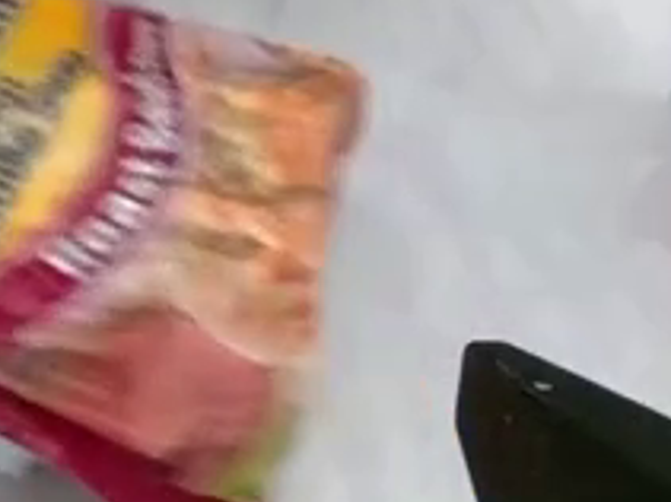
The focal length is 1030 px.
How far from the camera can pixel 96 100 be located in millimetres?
212

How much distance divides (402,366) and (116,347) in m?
0.07

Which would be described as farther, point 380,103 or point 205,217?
point 380,103

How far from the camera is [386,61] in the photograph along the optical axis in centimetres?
29.8

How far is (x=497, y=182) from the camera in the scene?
0.28 m

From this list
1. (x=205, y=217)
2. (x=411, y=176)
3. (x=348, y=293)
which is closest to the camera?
(x=205, y=217)

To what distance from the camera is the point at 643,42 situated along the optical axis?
13.35 inches

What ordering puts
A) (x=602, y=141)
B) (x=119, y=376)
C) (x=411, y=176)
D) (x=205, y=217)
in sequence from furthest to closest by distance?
(x=602, y=141) → (x=411, y=176) → (x=205, y=217) → (x=119, y=376)

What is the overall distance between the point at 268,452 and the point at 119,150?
0.07 metres

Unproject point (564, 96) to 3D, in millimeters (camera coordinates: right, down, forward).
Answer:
(63, -44, 309)

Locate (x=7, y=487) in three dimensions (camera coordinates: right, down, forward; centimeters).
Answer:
(-6.0, 4.3, 18.2)

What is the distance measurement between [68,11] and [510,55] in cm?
13.9

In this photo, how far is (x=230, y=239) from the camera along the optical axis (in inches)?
7.65

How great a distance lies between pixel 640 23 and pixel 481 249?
12.8 centimetres

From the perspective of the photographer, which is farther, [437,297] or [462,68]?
[462,68]

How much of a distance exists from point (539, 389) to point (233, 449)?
83 millimetres

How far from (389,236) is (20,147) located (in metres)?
0.09

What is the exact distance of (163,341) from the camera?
0.581 ft

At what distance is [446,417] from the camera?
222 mm

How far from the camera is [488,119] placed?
293 millimetres

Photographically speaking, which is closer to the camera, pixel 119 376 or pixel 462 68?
pixel 119 376

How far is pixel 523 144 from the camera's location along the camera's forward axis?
29.0 cm

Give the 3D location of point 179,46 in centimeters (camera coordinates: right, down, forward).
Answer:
(-3.6, -4.7, 23.3)
